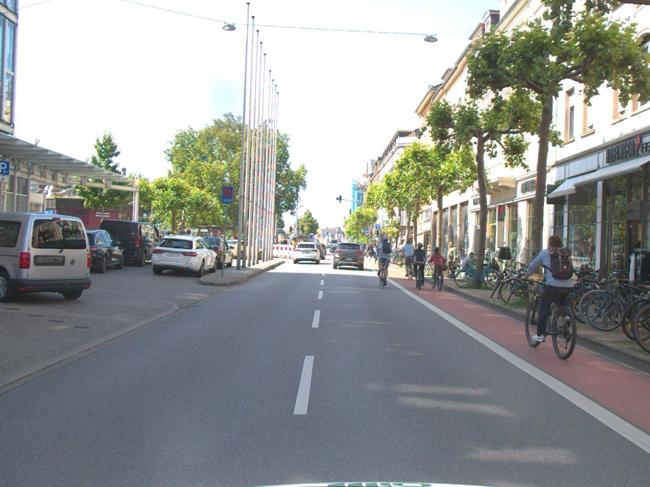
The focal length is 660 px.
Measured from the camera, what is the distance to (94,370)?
7995 mm

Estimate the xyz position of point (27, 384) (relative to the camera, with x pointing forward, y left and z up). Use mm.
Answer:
(7156, 3188, -1442)

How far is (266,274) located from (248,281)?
5.02 metres

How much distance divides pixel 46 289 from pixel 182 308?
2.89 meters

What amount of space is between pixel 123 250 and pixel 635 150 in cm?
1997

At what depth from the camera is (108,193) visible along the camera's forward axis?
132 ft

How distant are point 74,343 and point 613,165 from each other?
19.5 m

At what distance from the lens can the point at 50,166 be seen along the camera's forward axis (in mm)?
30114

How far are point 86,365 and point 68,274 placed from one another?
6208 mm

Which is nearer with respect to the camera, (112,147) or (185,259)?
(185,259)

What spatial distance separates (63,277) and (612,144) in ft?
62.2

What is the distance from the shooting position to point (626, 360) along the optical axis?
9613mm

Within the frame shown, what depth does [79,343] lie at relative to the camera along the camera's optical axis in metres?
9.87

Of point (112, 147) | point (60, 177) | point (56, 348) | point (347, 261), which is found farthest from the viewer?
point (112, 147)

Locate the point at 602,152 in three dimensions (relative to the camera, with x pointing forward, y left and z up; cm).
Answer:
(2420, -1037, 324)

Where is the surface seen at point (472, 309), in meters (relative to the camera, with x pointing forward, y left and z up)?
(16.85, -3.82, -1.63)

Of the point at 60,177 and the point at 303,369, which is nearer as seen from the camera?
the point at 303,369

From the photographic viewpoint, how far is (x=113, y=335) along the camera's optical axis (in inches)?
419

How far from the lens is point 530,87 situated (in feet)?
55.2

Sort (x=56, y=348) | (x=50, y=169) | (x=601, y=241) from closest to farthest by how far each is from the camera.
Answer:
(x=56, y=348) → (x=601, y=241) → (x=50, y=169)

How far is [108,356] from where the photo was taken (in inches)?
351

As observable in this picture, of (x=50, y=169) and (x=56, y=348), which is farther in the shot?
(x=50, y=169)

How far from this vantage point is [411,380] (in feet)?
24.5
